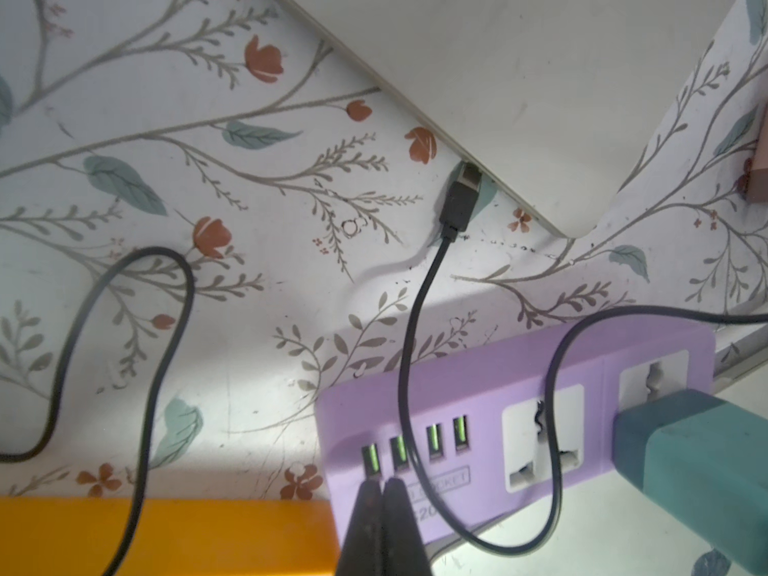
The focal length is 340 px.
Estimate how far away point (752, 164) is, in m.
0.152
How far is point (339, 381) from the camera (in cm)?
12.7
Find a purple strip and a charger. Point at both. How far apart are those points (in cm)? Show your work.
Purple strip: pixel (481, 381), depth: about 12.0 cm
Charger: pixel (736, 478), depth: about 9.7 cm
Difference in the image plane: about 7.0 cm
Depth difference = 12.0 - 9.7 = 2.3 cm
Distance = sqrt(difference in the image plane^2 + depth difference^2) = sqrt(7.0^2 + 2.3^2) = 7.4 cm
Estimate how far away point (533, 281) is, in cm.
13.9
